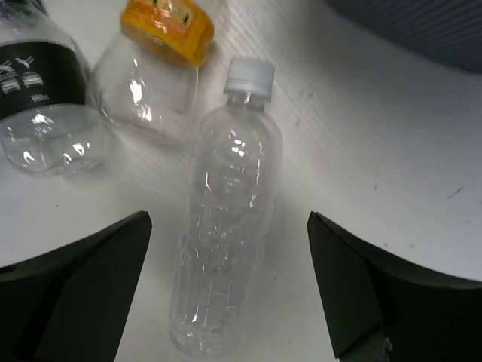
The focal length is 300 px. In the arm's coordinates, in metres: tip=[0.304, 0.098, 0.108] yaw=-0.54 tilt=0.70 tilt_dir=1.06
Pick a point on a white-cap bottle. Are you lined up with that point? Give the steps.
White-cap bottle: at (238, 148)
Going straight down, the gripper lands at: (236, 184)
Offset right in the image ≈ 0.001 m
Offset up in the image ≈ 0.029 m
Image right, in the arm's axes = (cos(yaw), sin(yaw)) = (cos(-0.54), sin(-0.54)) = (0.858, -0.514)
Image up, in the arm's axes = (-sin(yaw), cos(yaw)) = (0.514, 0.858)
Move = offset right × image right + offset up × image up = 0.001 × (0.858, -0.514) + 0.029 × (0.514, 0.858) = (0.016, 0.024) m
New position = tip + move = (0.304, 0.098) + (0.016, 0.024) = (0.320, 0.122) m
Length of the move = √(0.016² + 0.024²) = 0.029 m
Lined up (within 0.02 m)? 0.029 ≥ 0.02, so no
